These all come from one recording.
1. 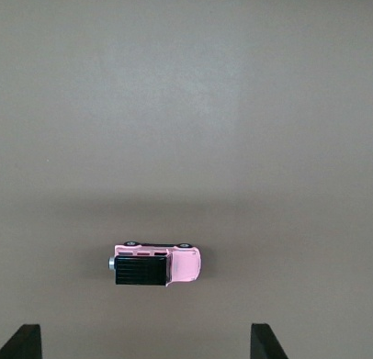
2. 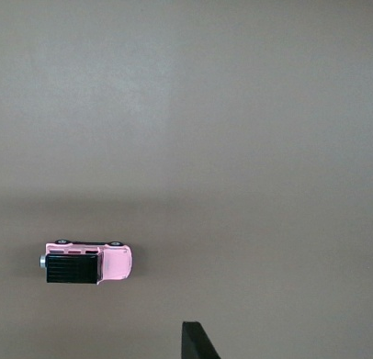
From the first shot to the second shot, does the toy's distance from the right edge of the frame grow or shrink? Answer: grow
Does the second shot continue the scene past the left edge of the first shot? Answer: no
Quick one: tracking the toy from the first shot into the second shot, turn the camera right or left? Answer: left
